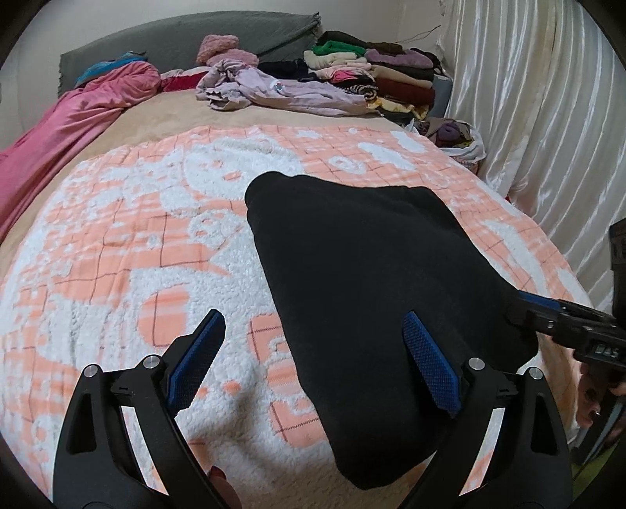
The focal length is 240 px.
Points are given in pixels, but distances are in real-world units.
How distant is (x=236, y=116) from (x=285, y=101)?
170 mm

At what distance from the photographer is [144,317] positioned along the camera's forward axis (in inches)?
6.01

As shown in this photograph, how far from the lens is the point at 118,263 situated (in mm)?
179

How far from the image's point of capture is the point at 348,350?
129 mm

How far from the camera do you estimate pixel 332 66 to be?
4.069 feet

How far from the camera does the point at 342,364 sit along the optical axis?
12.5 cm

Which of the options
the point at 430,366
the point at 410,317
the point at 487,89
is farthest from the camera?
the point at 487,89

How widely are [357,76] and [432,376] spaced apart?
166.9cm

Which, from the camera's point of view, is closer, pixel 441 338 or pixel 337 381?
pixel 441 338

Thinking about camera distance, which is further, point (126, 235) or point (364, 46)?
point (364, 46)

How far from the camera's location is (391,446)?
8.9 centimetres

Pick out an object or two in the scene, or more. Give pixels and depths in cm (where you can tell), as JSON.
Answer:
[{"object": "black garment", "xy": [375, 297]}, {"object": "orange-and-white fleece blanket", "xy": [117, 242], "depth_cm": 19.5}]

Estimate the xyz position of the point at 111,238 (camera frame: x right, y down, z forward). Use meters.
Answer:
(-0.222, -0.012, 0.197)

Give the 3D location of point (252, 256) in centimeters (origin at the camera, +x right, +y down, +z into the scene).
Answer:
(-5.5, 0.7, 21.7)

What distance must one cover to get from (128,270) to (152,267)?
2.7 centimetres

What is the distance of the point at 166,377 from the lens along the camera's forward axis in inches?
2.44

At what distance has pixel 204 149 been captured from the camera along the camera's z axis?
36.7cm

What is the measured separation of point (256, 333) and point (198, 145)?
1.224ft
